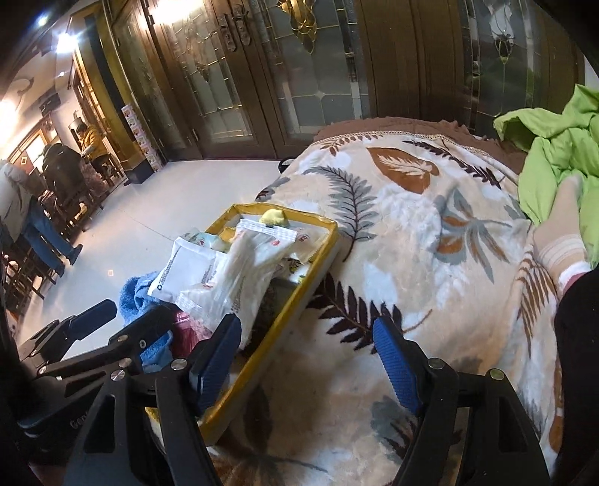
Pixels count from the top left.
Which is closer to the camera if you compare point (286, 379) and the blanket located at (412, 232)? Point (286, 379).
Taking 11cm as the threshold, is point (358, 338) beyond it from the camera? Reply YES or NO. YES.
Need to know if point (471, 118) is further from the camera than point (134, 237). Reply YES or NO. NO.
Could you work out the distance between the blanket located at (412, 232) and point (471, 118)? 84.5cm.
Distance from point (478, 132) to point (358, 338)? 100.5cm.
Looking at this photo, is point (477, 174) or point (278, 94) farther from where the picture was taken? Point (278, 94).
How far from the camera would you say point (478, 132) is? 65.7cm.
